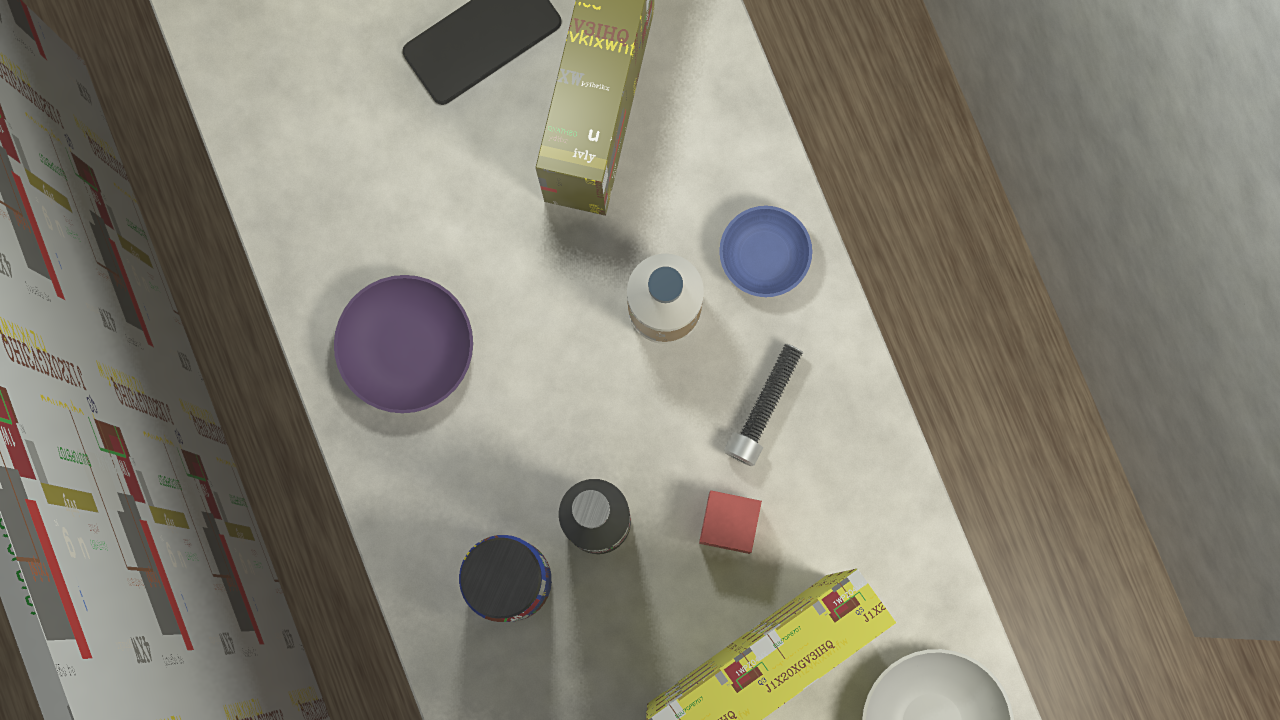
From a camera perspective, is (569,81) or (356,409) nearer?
(569,81)

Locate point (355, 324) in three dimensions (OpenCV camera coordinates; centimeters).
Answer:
(-26.0, -3.2, 190.7)

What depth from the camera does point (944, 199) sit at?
2.62 meters

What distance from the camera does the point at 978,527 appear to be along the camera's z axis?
256.9 cm

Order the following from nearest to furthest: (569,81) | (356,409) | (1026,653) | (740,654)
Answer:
(740,654) < (569,81) < (356,409) < (1026,653)

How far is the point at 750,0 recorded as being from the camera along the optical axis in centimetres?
265.1

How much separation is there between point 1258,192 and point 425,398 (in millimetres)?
752

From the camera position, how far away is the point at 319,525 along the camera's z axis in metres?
2.57

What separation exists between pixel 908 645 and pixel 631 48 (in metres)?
0.59

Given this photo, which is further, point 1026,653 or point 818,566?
point 1026,653

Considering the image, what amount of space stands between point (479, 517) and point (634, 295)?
25.9cm

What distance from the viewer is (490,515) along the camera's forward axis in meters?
1.90

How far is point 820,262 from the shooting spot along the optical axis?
6.313 ft

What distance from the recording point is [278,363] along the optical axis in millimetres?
2598

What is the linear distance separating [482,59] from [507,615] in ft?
1.74

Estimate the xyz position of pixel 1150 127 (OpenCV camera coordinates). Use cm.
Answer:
(48.3, -22.0, 196.9)

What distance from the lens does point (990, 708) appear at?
185.6cm
